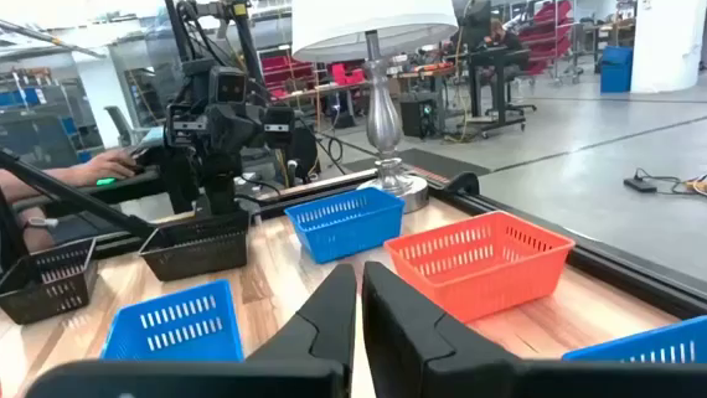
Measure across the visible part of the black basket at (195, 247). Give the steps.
True span ≈ 14.6 cm
Opposite edges: (144, 257), (246, 237)
Apparent span = √((246 - 144)² + (257 - 237)²) = 104 px
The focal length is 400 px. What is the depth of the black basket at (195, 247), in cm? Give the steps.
Distance from the camera = focal length × true span / apparent span = 400 × 14.6 / 104 = 56.2 cm
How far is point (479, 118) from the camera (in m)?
4.57
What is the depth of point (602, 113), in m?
4.43
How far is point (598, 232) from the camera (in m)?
2.31
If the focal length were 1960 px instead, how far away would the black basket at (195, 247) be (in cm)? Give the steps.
Distance from the camera = focal length × true span / apparent span = 1960 × 14.6 / 104 = 275.2 cm
